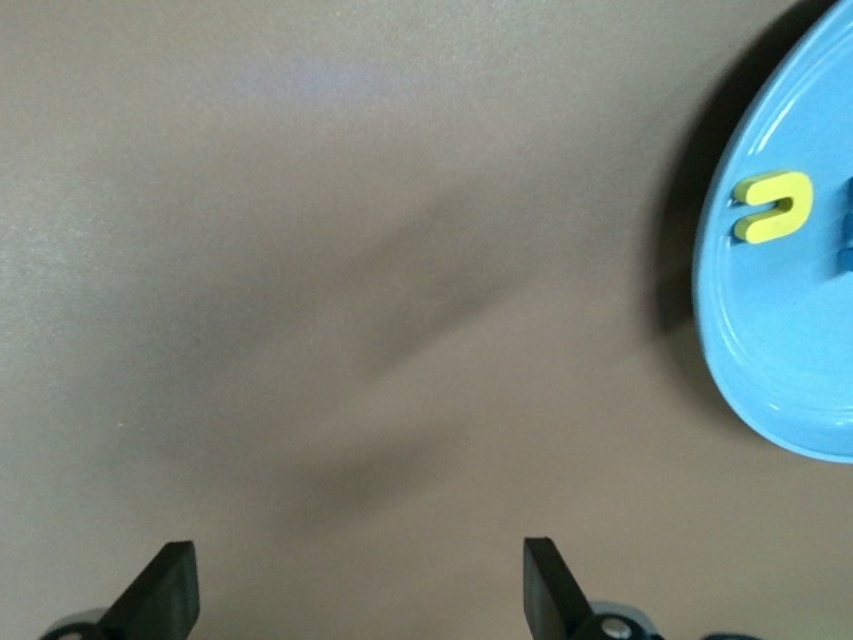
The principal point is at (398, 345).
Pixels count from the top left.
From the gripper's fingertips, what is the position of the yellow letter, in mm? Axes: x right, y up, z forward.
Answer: [155, 113, 33]
